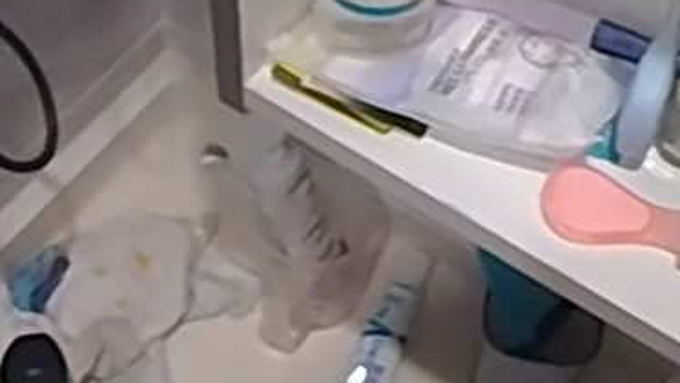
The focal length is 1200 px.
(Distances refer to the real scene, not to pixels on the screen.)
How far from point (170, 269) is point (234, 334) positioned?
0.213 ft

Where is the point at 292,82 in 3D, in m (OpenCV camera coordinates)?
(-0.023, -0.052, 0.587)

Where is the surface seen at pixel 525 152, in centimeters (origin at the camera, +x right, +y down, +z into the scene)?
(8.5, -1.8, 55.3)

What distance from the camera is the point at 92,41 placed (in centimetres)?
84.4

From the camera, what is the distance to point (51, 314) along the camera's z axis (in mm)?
810

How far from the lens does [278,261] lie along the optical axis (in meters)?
0.79

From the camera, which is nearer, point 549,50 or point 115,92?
point 549,50

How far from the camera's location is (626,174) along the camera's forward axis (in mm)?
564

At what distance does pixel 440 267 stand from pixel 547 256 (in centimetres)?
33.2

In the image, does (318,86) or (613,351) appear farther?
(613,351)

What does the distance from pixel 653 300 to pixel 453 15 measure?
17.4 cm

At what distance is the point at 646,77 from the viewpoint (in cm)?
53.9

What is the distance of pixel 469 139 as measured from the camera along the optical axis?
560mm

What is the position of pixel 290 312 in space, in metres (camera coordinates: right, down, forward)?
(-0.033, 0.082, 0.806)

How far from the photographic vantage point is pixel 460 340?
0.85 m

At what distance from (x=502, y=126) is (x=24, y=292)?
1.347 ft

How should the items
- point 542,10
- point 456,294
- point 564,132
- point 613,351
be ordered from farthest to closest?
point 456,294 > point 613,351 > point 542,10 > point 564,132

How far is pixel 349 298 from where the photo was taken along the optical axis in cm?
86.0

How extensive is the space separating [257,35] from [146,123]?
1.134ft

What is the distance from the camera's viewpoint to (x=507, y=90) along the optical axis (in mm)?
574

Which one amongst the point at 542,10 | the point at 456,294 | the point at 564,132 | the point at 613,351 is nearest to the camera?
the point at 564,132

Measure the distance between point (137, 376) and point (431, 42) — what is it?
34.8cm

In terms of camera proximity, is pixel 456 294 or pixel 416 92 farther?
pixel 456 294
